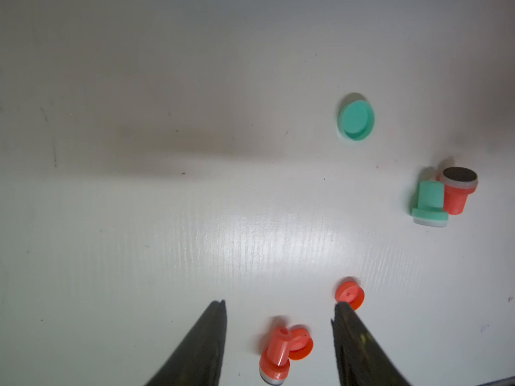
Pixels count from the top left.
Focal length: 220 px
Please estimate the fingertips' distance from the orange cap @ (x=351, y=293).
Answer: 5.4 inches.
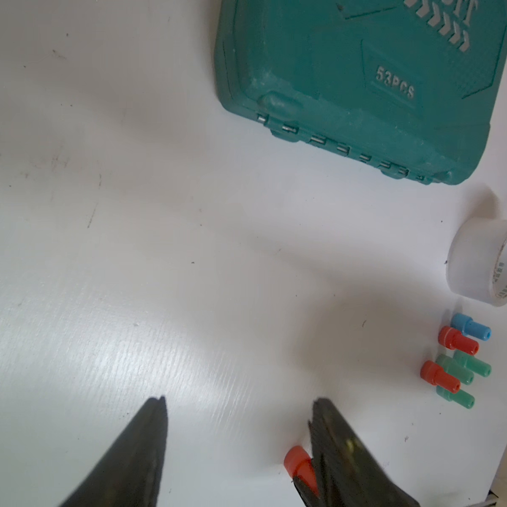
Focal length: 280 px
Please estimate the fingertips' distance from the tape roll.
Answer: 14.4 inches.
